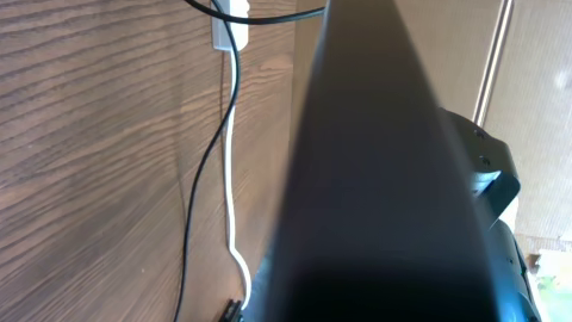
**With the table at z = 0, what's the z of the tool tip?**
0.192 m

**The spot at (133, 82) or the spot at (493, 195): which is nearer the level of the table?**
The spot at (133, 82)

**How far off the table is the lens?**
0.198 m

